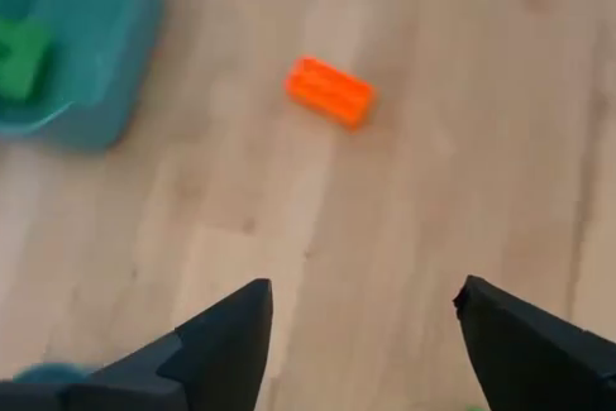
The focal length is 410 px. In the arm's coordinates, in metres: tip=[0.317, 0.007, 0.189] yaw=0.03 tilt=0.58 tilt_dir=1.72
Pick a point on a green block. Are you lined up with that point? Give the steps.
Green block: at (6, 66)
Where the gripper would land: (365, 316)
Offset right in the picture ≈ -0.277 m
Offset up in the picture ≈ 0.191 m
Picture right, in the arm's axes = (cos(yaw), sin(yaw)) = (cos(0.03), sin(0.03)) = (1.000, 0.030)
Picture up, in the arm's axes = (-sin(yaw), cos(yaw)) = (-0.030, 1.000)
Move = offset right × picture right + offset up × picture up = -0.277 × (1.000, 0.030) + 0.191 × (-0.030, 1.000) = (-0.283, 0.183) m
Target = tip + move = (0.317, 0.007) + (-0.283, 0.183) = (0.034, 0.190) m
Length of the move = √((-0.283)² + 0.183²) = 0.337 m
Lined up (within 0.02 m)? 0.337 ≥ 0.02, so no
